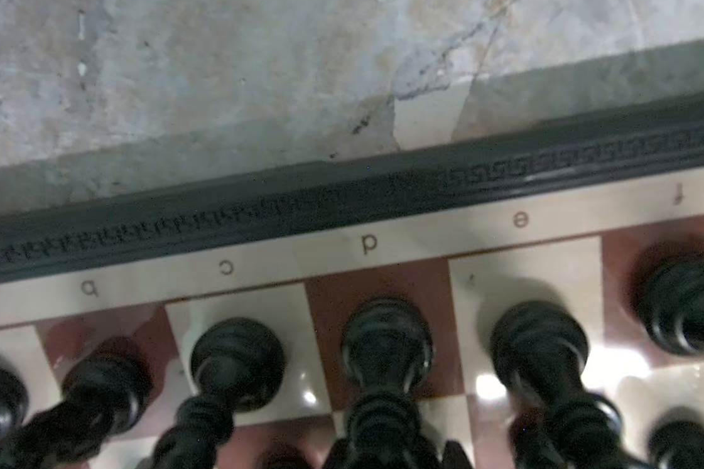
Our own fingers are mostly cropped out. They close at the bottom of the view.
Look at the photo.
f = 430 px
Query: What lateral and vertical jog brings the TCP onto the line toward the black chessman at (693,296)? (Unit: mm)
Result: right: 58mm and up: 40mm
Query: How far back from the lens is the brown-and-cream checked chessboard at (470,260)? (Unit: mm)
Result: 88mm
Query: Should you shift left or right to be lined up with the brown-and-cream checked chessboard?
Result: right
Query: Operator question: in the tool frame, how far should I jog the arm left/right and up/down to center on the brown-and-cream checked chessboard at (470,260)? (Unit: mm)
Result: right: 18mm and up: 41mm
